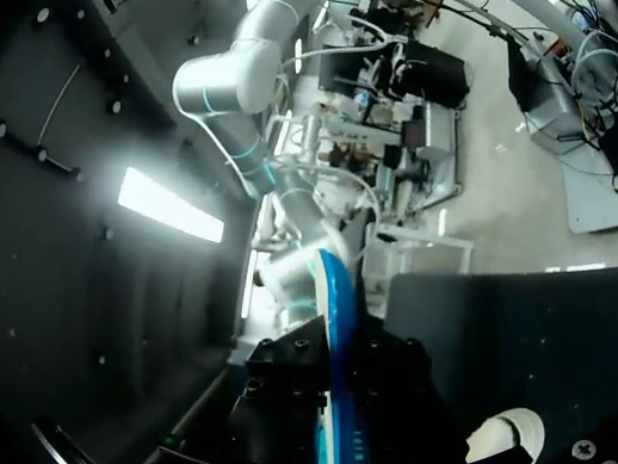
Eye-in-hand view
the spot at x=390, y=235 z distance from camera	1.4 m
camera proximity the spot at x=230, y=245 vs the spot at x=240, y=124	the spot at x=240, y=124
depth diff the spot at x=284, y=105 - the spot at x=463, y=59	3.6 m
